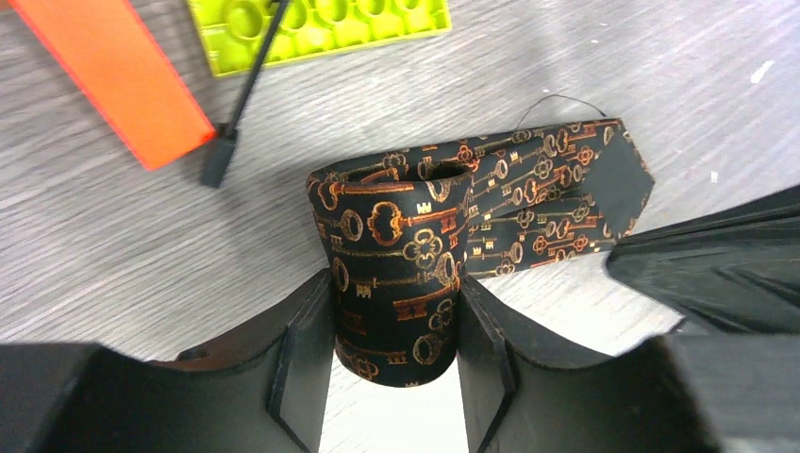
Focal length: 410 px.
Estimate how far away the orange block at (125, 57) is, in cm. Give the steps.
True size ~ 2.6 cm
Edge pixels: (83, 92), (151, 36)
Size in the image = sqrt((151 - 83)**2 + (92 - 36)**2) = 88 px
Distance = focal length * true size / size in the image = 410 * 2.6 / 88 = 12.1 cm
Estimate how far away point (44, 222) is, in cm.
13.2
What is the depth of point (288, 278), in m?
0.172
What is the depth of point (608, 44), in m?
0.233
